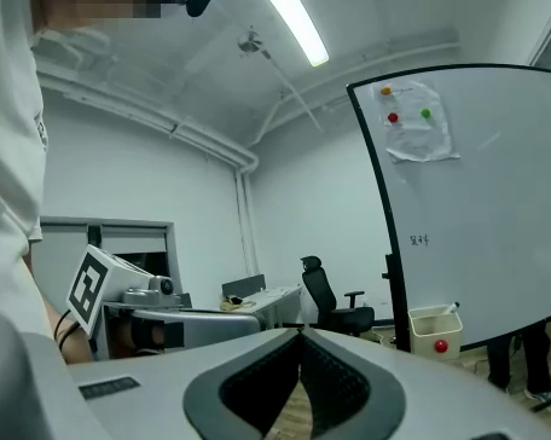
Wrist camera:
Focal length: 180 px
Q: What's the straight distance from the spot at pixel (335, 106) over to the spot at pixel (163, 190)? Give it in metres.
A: 2.70
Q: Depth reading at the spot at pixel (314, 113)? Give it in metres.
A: 2.75
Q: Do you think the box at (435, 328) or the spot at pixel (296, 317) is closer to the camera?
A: box at (435, 328)
